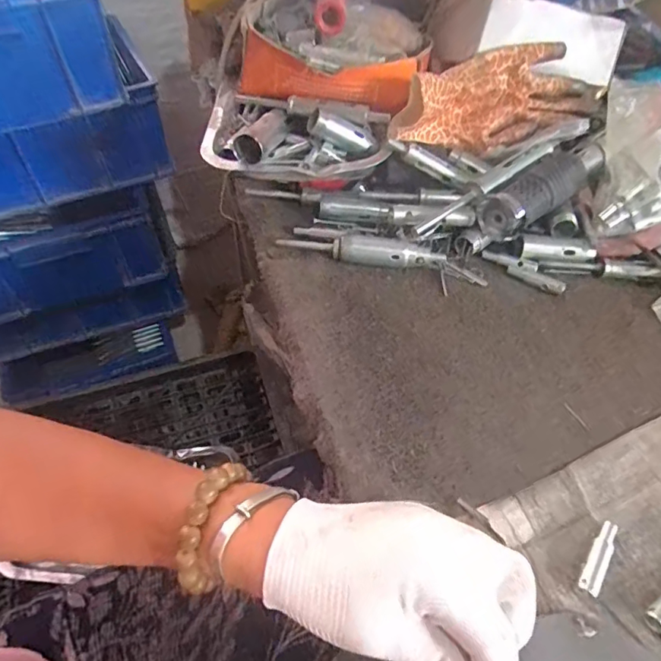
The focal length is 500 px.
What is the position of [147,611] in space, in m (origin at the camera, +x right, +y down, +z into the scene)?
(-0.145, 0.222, 0.399)

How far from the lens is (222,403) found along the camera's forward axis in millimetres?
766

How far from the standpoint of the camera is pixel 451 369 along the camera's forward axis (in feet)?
1.304

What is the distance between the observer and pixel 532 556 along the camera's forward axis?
305 millimetres

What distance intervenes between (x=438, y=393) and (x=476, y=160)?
25.7cm

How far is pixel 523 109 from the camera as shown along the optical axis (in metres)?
0.497

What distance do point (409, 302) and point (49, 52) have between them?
1.717ft

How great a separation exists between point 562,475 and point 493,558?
0.400 feet

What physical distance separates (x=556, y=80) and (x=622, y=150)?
95mm

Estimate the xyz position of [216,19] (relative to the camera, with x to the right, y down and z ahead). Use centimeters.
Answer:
(-13.2, -36.1, 58.5)

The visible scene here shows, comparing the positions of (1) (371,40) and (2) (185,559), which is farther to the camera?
(1) (371,40)

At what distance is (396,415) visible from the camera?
0.364 meters

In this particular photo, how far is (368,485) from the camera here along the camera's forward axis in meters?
0.328

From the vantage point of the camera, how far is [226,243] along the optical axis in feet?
4.480

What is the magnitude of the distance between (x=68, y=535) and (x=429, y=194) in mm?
400

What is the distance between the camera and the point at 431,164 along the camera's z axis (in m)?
0.485

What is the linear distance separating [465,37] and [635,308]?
1.043 ft

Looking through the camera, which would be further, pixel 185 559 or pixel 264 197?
pixel 264 197

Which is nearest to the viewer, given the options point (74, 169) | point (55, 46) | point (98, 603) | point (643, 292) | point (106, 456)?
point (106, 456)

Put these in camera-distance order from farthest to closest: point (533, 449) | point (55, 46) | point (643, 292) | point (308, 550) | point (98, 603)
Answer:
1. point (55, 46)
2. point (643, 292)
3. point (98, 603)
4. point (533, 449)
5. point (308, 550)

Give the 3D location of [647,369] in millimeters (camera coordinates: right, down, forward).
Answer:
(259, 32, 411)

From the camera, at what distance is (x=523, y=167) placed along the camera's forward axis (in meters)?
0.480

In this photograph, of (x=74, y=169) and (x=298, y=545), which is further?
(x=74, y=169)
